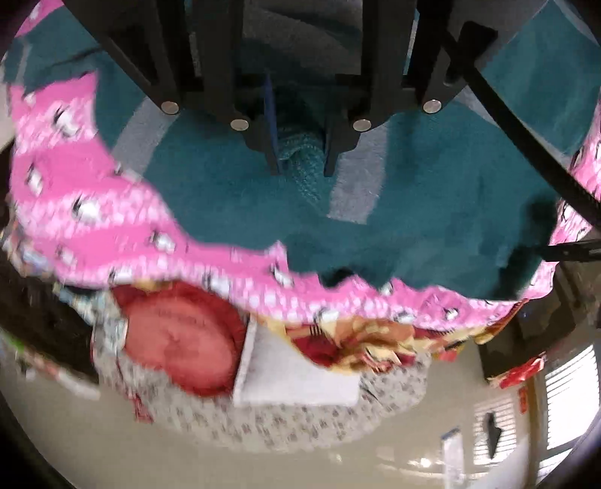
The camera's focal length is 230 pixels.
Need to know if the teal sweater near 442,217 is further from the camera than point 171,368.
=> no
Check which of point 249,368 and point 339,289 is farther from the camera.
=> point 249,368
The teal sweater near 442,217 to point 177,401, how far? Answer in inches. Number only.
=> 32.6
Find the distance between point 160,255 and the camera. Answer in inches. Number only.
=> 12.4
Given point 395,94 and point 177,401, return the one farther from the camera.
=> point 177,401
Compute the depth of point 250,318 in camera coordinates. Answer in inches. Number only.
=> 23.7
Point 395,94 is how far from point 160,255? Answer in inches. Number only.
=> 14.8
